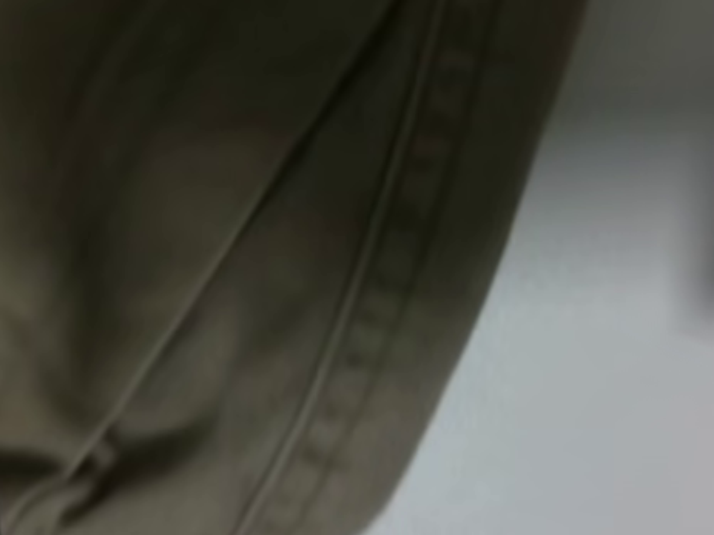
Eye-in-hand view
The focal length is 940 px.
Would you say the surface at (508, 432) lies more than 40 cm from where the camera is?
No.

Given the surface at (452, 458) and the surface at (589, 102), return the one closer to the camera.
The surface at (589, 102).

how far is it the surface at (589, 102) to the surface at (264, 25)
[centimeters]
Around 4.9 cm.

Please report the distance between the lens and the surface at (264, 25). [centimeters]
Around 14.0 cm.

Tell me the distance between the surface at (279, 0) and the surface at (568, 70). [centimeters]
Around 4.3 cm.

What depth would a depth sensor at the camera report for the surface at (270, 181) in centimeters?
Around 14.8 cm.

